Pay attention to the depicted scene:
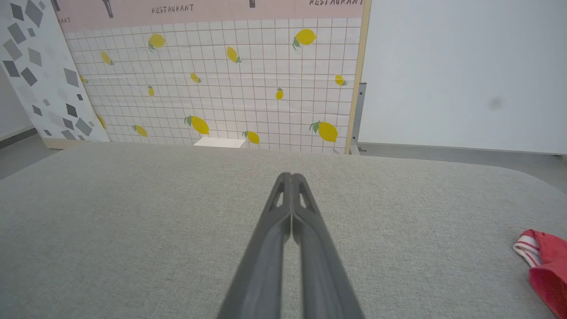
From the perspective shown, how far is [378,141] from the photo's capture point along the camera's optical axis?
1.099m

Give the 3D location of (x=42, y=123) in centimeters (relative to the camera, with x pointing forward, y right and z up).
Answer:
(123.2, -143.3, 20.8)

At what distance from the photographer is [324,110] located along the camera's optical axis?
2.929 ft

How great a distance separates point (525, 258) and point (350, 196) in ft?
0.655

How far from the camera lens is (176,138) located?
1.089 meters

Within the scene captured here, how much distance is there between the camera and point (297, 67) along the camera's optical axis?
2.719 feet

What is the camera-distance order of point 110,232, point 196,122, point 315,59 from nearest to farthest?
point 110,232 → point 315,59 → point 196,122

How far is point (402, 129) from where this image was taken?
104.7 centimetres

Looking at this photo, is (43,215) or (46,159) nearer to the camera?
(43,215)

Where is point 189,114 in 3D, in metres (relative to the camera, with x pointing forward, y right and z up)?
(1.013, -0.437, 0.207)

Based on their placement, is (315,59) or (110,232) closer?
(110,232)

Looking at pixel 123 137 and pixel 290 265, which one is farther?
pixel 123 137

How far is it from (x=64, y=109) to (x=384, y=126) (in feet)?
5.504

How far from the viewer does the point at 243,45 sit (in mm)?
823

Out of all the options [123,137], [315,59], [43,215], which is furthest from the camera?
[123,137]

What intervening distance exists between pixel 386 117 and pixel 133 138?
4.204 ft

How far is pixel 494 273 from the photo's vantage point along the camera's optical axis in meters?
0.214

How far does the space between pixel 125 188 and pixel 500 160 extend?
147.3 cm

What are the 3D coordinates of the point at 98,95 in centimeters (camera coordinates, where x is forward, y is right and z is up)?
(105.0, -91.5, 31.0)

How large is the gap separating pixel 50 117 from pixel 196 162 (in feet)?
4.663

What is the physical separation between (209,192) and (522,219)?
1.429 feet

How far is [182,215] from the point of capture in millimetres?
292

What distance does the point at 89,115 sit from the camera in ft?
3.694
